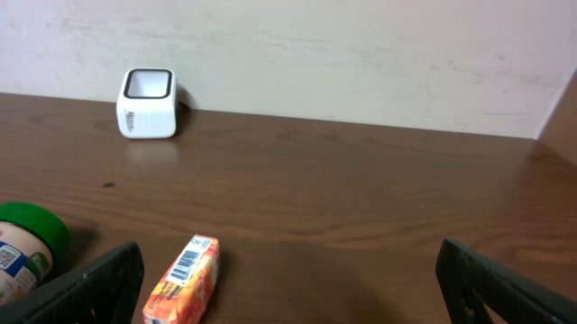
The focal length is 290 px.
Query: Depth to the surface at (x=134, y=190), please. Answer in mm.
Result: 365 mm.
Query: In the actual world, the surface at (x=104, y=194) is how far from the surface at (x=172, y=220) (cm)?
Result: 10.3 cm.
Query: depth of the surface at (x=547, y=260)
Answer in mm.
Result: 315 mm.
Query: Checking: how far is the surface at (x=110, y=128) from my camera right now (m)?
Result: 0.502 m.
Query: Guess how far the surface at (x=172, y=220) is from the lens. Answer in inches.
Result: 12.8 in.
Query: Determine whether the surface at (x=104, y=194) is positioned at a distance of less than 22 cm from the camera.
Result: Nope.
